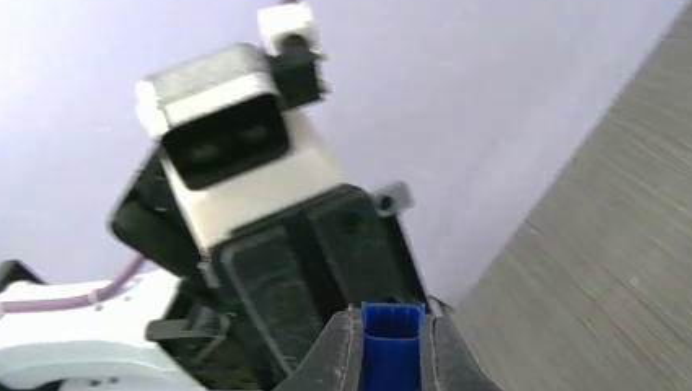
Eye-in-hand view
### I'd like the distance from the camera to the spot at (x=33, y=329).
45.4 cm

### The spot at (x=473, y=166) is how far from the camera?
76.3 cm

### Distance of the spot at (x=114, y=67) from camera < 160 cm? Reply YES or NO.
YES

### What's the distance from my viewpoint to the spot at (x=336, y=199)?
24.4 cm

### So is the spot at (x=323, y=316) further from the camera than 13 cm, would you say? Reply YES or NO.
YES

